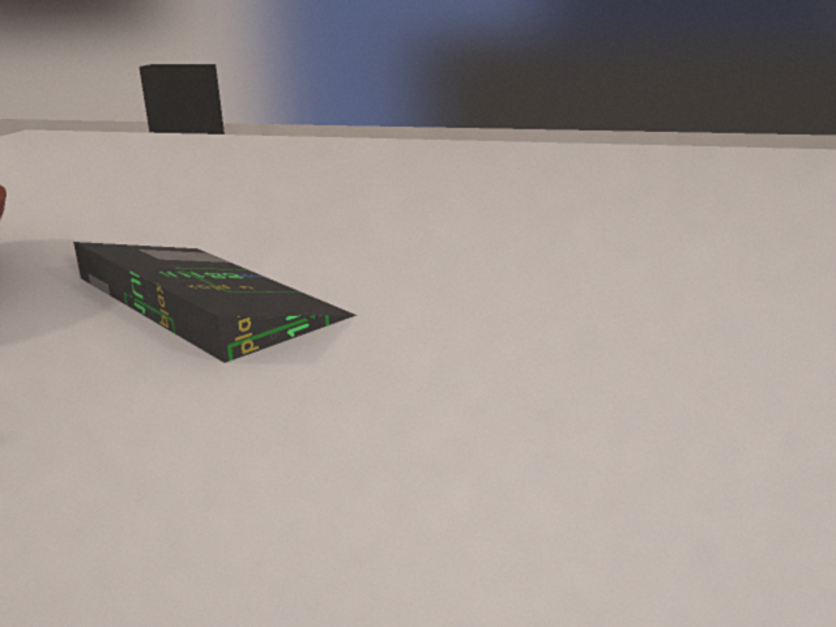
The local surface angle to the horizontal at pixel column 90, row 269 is 90 degrees.
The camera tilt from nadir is 68 degrees.
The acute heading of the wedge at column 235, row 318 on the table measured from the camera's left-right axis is 48 degrees.
